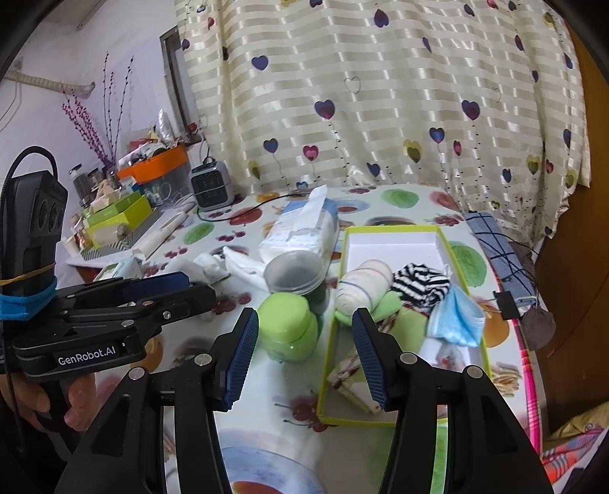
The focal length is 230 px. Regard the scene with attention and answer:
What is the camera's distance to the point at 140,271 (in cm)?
41.6

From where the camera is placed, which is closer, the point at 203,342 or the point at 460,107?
the point at 203,342

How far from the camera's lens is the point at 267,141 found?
2.117 feet

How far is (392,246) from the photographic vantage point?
0.35 meters

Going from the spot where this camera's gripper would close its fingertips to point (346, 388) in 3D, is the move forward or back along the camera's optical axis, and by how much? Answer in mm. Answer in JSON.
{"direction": "forward", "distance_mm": 33}

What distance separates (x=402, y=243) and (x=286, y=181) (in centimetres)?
47.2

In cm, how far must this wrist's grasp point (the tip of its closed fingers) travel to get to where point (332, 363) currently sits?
9.7

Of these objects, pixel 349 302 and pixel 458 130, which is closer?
pixel 349 302

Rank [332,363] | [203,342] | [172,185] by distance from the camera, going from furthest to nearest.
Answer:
[172,185]
[203,342]
[332,363]

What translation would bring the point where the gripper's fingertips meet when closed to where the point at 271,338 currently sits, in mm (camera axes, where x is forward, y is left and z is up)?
(76, 30, -41)

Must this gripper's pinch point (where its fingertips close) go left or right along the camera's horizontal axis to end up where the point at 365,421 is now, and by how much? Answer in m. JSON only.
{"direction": "right", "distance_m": 0.047}

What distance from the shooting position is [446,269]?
0.927ft

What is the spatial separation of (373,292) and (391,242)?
0.16m

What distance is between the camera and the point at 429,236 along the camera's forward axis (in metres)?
0.33

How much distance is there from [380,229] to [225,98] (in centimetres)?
60.0

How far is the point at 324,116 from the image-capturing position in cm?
61.9

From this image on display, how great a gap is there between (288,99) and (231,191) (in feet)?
1.06

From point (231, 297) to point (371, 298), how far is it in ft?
0.67

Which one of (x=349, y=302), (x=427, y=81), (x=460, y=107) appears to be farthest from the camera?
(x=460, y=107)

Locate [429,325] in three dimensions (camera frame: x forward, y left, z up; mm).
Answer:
(184, -115, -64)

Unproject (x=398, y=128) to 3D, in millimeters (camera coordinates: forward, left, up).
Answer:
(570, -279, 370)

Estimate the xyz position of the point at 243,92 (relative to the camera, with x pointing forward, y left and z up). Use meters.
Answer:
(0.568, 0.180, 0.490)

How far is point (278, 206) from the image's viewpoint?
22.29 inches

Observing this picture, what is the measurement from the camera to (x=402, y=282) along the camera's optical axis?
9.41 inches

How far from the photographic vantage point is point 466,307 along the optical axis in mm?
182

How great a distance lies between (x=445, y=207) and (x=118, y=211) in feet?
2.98

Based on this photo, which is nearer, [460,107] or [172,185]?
[460,107]
